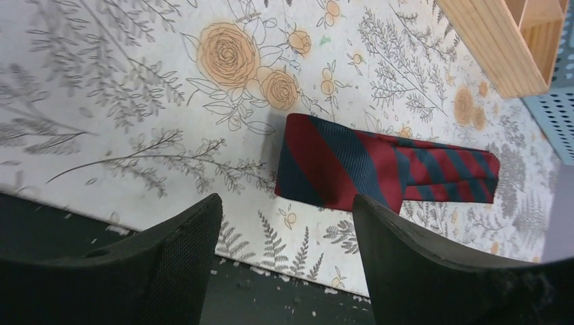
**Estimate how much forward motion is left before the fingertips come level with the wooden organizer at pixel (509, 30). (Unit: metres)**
0.216 metres

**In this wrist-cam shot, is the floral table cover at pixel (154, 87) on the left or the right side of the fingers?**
left

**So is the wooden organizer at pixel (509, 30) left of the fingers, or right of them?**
right

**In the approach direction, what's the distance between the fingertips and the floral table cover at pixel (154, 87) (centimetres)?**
5.1 centimetres

